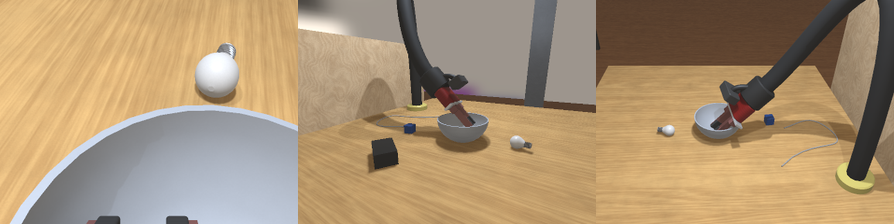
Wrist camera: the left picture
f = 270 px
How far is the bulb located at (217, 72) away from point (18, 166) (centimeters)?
12.7

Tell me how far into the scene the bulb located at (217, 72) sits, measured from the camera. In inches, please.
6.8

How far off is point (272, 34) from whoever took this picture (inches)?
10.0

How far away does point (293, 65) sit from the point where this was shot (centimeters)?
22.5

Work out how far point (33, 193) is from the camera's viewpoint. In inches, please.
3.2

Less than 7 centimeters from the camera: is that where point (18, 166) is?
no

